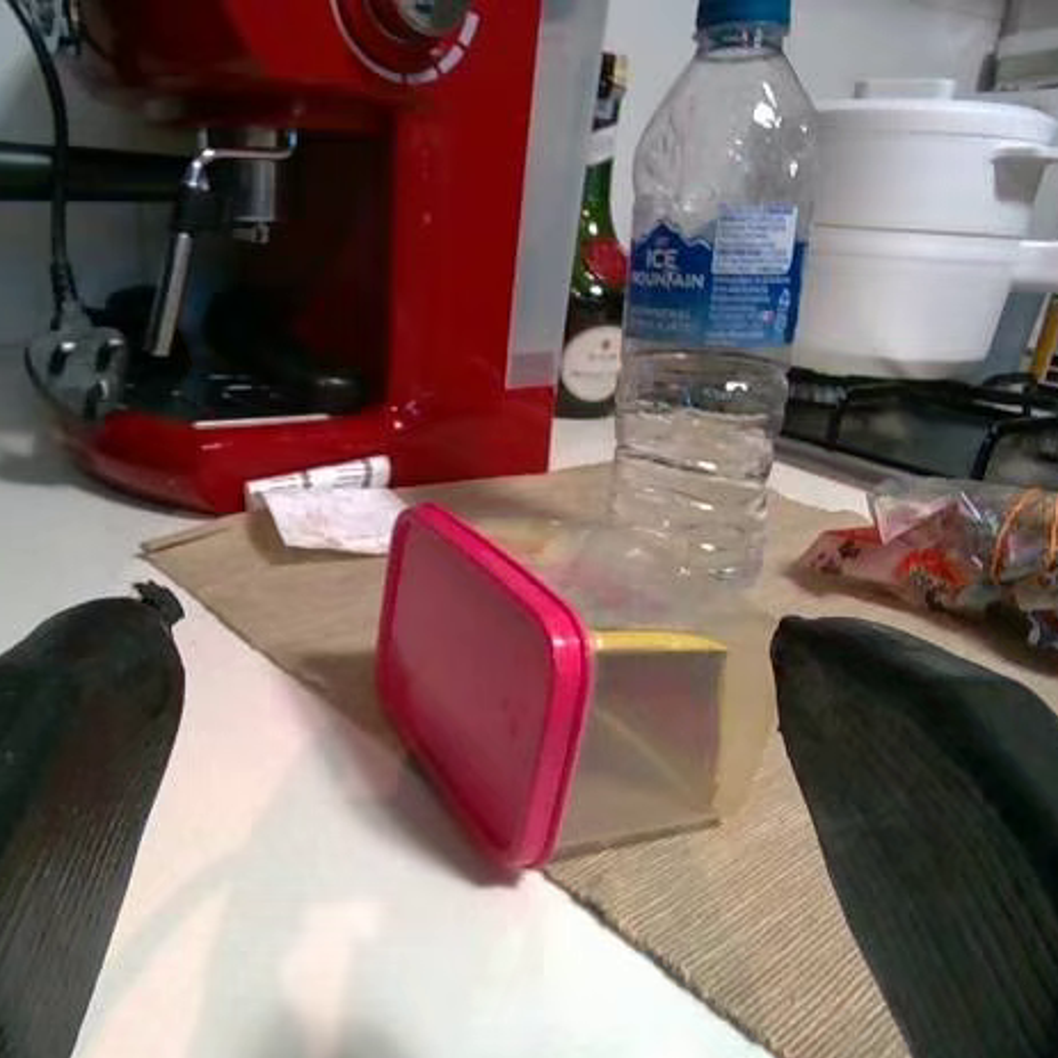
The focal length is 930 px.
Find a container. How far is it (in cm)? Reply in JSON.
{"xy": [567, 736], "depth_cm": 19.2}
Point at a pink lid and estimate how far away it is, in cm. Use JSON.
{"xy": [481, 650], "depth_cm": 21.6}
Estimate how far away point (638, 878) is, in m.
0.212
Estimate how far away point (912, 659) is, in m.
0.081
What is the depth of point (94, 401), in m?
0.439
